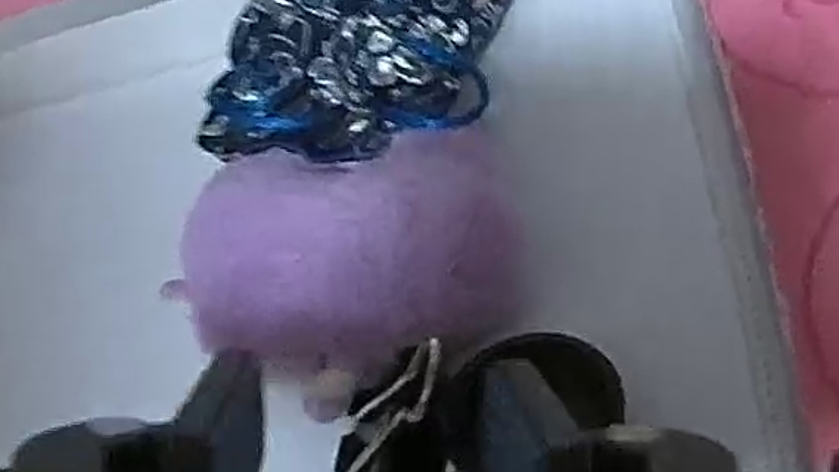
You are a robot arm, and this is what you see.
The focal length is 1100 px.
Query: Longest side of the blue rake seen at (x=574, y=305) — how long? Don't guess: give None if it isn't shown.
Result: None
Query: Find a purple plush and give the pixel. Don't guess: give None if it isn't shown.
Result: (x=348, y=263)
